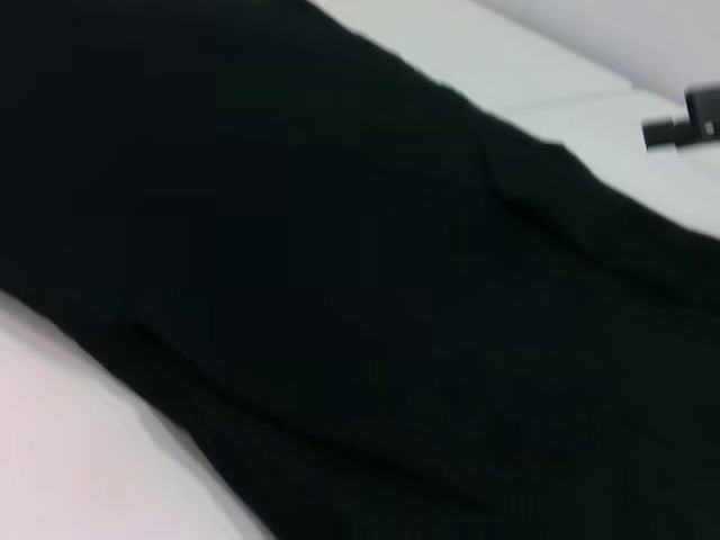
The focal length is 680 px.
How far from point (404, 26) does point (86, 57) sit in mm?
438

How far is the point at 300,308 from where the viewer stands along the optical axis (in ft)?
1.164

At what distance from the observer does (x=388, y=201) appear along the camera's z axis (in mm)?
469

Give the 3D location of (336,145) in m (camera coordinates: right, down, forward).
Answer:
(-0.012, -0.096, 0.514)

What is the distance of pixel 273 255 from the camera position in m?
0.385

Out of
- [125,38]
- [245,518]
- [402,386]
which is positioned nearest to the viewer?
[245,518]

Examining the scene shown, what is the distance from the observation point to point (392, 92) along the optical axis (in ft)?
2.064

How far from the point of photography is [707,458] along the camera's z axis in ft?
1.149

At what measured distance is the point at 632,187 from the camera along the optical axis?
0.619m

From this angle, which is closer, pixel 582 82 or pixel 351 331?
pixel 351 331

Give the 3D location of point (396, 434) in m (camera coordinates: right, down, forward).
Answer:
(0.019, 0.071, 0.302)

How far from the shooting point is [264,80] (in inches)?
22.55

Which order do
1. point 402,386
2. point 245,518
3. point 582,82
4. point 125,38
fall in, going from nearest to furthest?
point 245,518 < point 402,386 < point 125,38 < point 582,82

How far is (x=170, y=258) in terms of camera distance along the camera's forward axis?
36.0cm

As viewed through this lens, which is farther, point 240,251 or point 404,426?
point 240,251

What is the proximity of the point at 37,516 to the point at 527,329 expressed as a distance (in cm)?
26.7

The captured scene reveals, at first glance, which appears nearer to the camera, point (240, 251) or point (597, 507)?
point (597, 507)

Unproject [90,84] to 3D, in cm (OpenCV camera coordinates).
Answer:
(-18.4, -13.3, 48.7)

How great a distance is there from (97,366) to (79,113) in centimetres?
22.7

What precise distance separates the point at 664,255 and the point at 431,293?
0.649ft

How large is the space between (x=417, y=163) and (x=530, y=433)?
25.9 centimetres

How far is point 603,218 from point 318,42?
0.335 meters

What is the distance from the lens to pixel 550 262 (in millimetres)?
462
